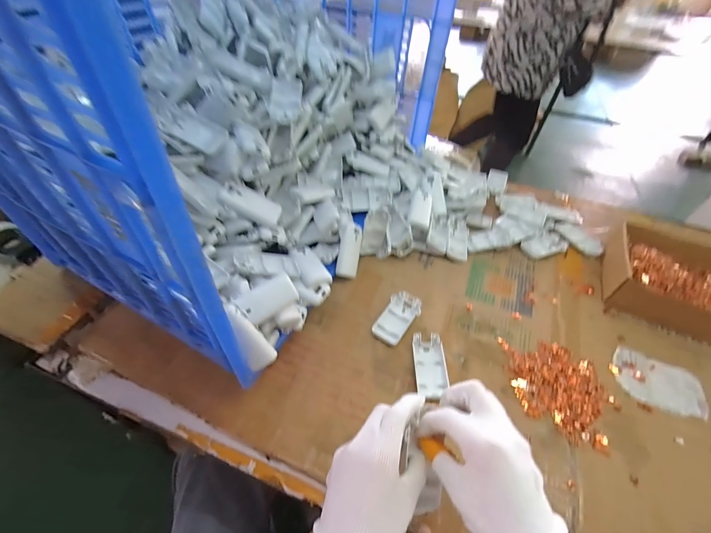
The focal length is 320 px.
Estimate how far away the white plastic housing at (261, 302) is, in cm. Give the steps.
Endpoints: (242, 313), (292, 282)
Actual span ≈ 7.8 cm
Apparent span = √((292 − 242)² + (313 − 282)²) = 59 px
Distance = focal length × actual span ÷ apparent span = 320 × 7.8 ÷ 59 = 42.3 cm
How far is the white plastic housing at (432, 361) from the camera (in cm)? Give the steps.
Endpoints: (431, 332), (439, 397)
Actual span ≈ 9.7 cm
Apparent span = √((439 − 431)² + (397 − 332)²) = 65 px
Distance = focal length × actual span ÷ apparent span = 320 × 9.7 ÷ 65 = 47.8 cm
